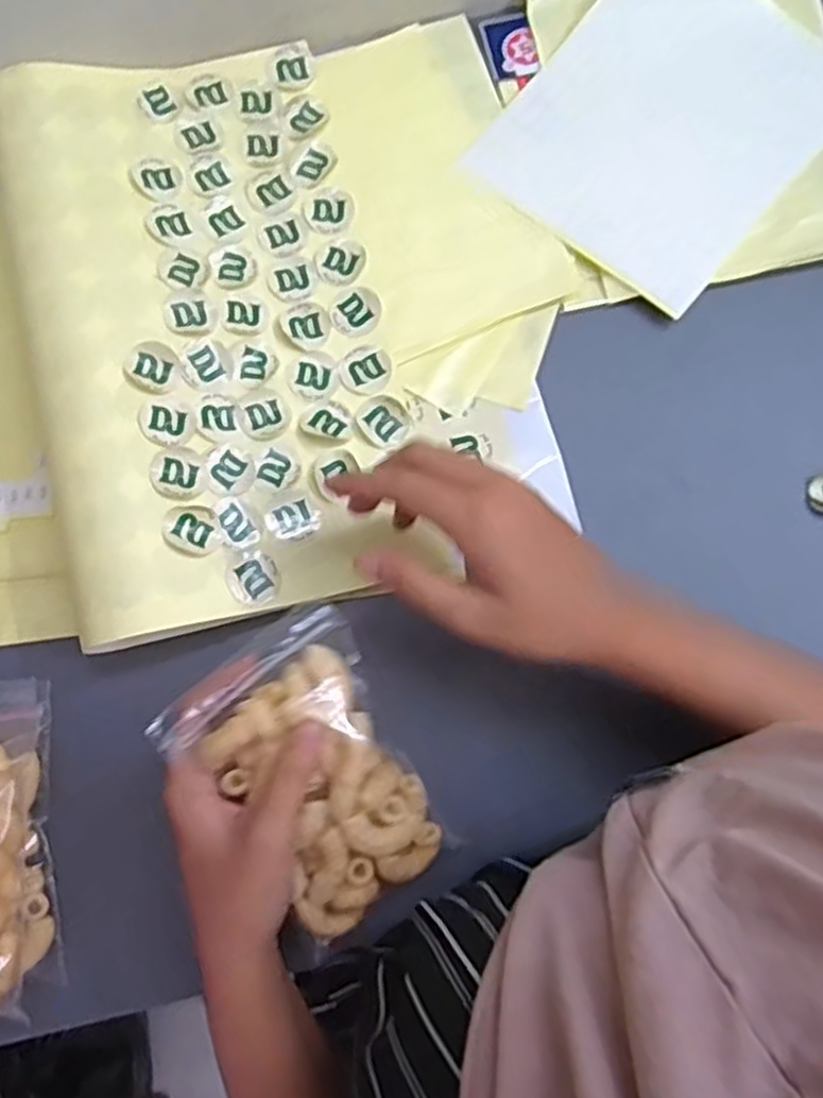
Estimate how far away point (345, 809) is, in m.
0.332
